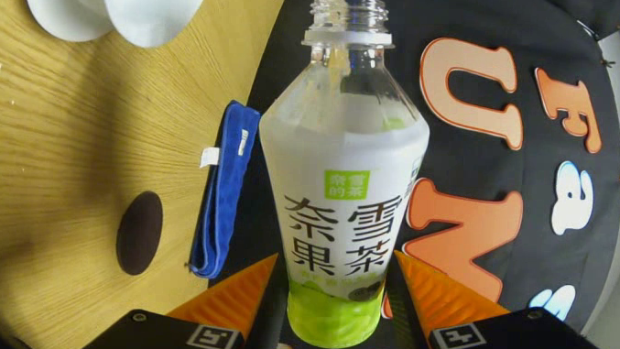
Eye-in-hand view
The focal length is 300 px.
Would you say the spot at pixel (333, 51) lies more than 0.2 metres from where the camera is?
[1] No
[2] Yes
[1]
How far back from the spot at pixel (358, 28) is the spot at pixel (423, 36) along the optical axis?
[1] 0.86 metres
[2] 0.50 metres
[2]
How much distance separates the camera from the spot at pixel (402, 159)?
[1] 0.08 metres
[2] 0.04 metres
[1]
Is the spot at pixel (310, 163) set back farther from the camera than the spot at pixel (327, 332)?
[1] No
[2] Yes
[1]
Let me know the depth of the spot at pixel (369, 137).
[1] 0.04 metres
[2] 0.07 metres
[2]
